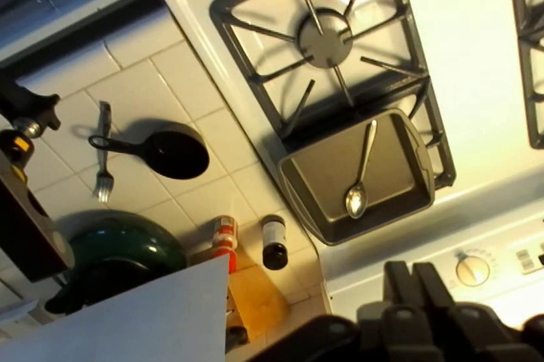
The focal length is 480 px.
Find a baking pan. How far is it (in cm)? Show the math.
Pixel: (319, 169)
Edge pixels: (292, 206), (426, 150)
Apparent size = √((426 − 292)² + (206 − 150)²) = 145 px
True size ≈ 24.5 cm
Distance from the camera = focal length × true size ÷ apparent size = 480 × 24.5 ÷ 145 = 81.1 cm
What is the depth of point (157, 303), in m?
0.685
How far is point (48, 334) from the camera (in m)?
0.743
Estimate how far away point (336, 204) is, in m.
0.891
